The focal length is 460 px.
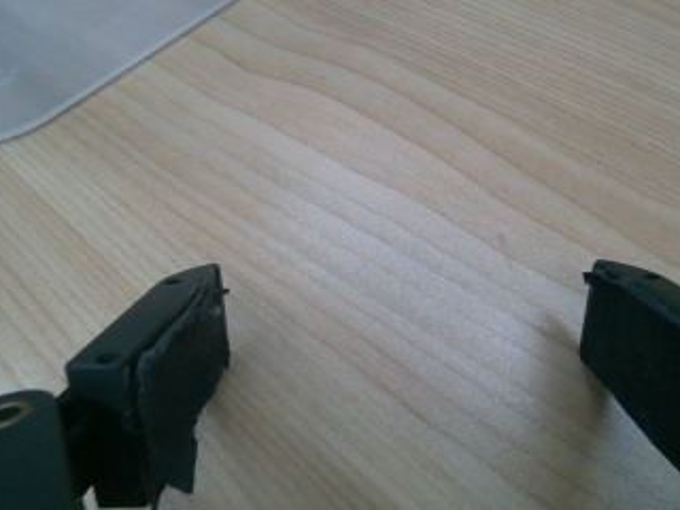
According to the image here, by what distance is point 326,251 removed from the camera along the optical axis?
0.116 meters

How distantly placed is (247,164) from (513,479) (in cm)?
10.1

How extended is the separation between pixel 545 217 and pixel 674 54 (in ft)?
0.281

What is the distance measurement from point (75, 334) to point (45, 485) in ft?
0.227

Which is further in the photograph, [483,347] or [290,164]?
[290,164]

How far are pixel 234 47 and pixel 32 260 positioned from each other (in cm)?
9.0

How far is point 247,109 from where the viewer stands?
142 mm

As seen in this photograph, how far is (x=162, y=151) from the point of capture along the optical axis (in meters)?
0.135

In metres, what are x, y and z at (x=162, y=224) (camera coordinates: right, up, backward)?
(-0.046, 0.008, -0.123)

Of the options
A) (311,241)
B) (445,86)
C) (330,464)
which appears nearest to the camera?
(330,464)

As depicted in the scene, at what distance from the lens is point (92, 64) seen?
153 millimetres

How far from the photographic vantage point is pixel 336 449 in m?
0.094

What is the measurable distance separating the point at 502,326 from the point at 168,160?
100 mm

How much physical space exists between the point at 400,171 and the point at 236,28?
83 mm

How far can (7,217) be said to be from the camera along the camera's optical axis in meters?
0.126

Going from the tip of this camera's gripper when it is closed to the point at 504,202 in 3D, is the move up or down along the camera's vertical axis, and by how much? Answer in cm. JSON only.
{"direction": "up", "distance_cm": 2.0}

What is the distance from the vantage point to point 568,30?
0.154 meters

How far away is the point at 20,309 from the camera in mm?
113

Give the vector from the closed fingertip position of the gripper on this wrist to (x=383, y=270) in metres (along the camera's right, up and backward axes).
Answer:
(-0.005, 0.003, -0.002)

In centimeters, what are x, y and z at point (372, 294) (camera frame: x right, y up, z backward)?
(0.8, -0.9, -11.0)

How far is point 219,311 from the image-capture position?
8.8cm

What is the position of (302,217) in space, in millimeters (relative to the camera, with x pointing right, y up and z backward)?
(-10, 10, -122)

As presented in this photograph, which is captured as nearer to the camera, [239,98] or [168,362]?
[168,362]

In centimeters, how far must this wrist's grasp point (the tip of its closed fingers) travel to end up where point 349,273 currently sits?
1.3

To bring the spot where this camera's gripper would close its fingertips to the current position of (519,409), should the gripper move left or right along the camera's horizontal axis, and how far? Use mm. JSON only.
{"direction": "right", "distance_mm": 23}

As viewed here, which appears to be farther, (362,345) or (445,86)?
(445,86)

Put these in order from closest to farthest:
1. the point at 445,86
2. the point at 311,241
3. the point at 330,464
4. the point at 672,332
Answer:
1. the point at 672,332
2. the point at 330,464
3. the point at 311,241
4. the point at 445,86
